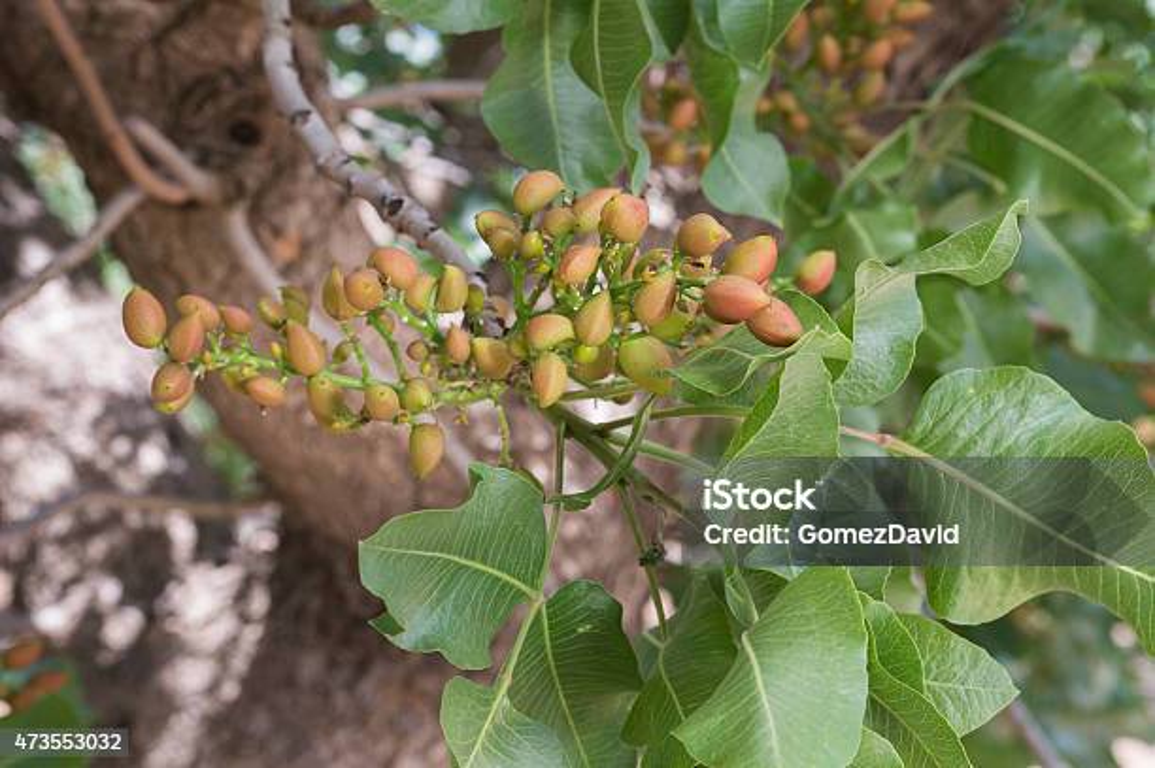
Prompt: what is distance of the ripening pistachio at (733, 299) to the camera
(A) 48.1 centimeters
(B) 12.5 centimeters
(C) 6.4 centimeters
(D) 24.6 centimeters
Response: (A) 48.1 centimeters

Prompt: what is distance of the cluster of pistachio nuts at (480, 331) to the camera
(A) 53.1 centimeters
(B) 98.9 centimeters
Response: (A) 53.1 centimeters

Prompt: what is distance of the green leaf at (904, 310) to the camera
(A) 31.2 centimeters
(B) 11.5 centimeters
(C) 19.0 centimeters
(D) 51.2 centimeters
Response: (D) 51.2 centimeters

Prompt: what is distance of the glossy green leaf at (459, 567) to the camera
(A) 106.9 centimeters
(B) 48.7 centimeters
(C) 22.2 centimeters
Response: (B) 48.7 centimeters

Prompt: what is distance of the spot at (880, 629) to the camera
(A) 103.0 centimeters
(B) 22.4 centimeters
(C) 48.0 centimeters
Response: (C) 48.0 centimeters

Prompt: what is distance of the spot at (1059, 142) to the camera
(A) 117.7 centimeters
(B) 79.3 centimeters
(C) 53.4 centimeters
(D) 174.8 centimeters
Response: (B) 79.3 centimeters

